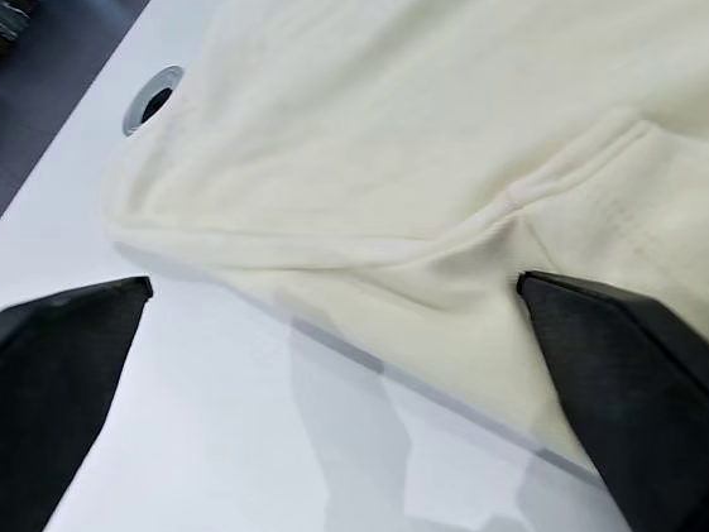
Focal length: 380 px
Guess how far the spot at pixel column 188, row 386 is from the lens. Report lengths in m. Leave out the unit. 0.171
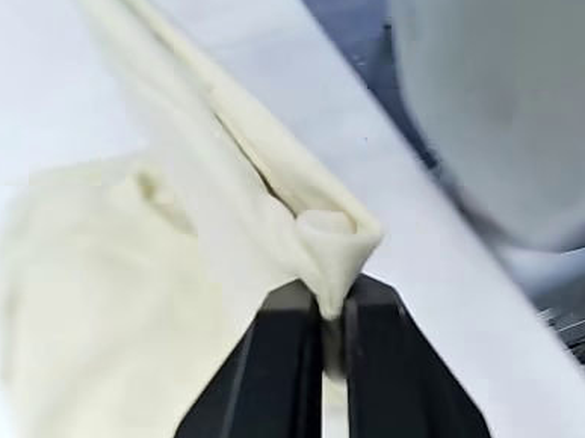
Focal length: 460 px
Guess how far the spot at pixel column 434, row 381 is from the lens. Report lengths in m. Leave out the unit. 0.059
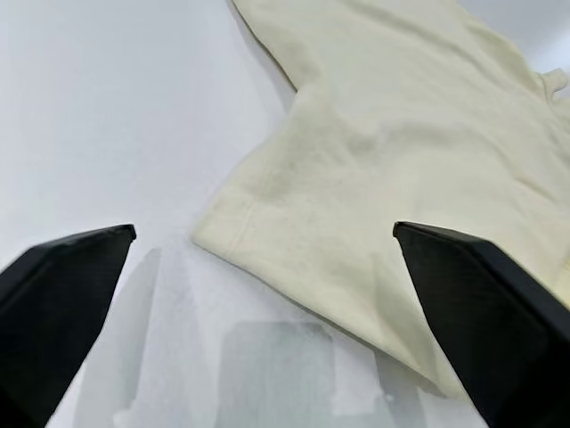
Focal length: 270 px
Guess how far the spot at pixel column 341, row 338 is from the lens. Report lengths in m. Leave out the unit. 0.123
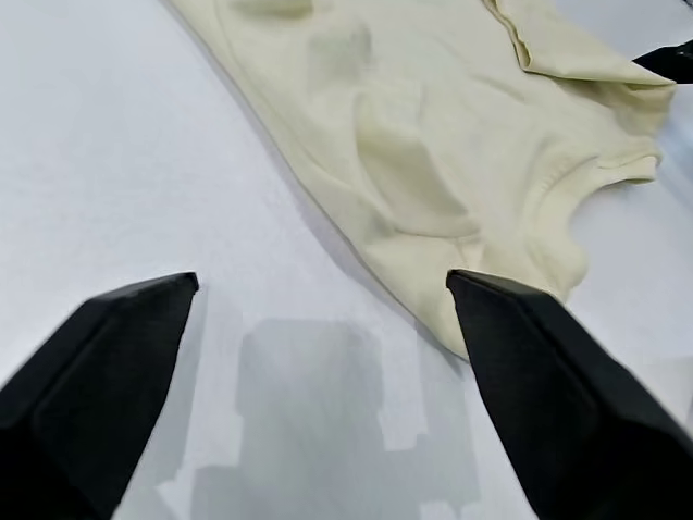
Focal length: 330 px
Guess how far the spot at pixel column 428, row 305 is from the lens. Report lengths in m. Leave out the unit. 0.118
